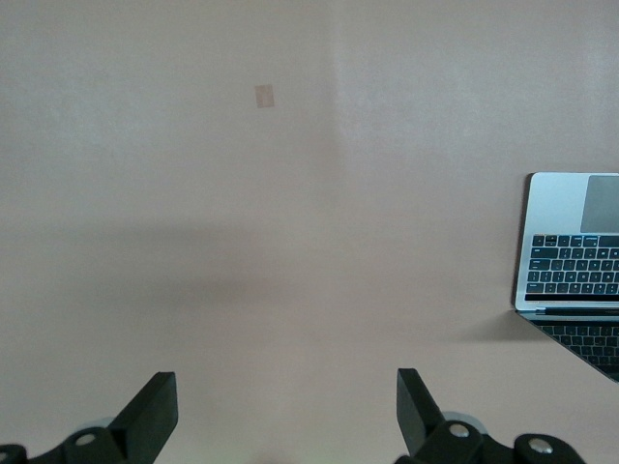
Is the laptop at x=574, y=252 nearer than 10in to the camera or not? no
is the spot at x=487, y=66 closer than 10in to the camera no
In this picture, how far from the camera is the spot at x=248, y=91? A rough figure will do. 20in
Tell me the distance from the viewpoint to the spot at x=291, y=322. A rough figure will do. 23in
camera to the spot at x=246, y=306 distance pls
A rough figure will do. 23in
Range to the spot at x=299, y=275? A rough figure will do. 22in
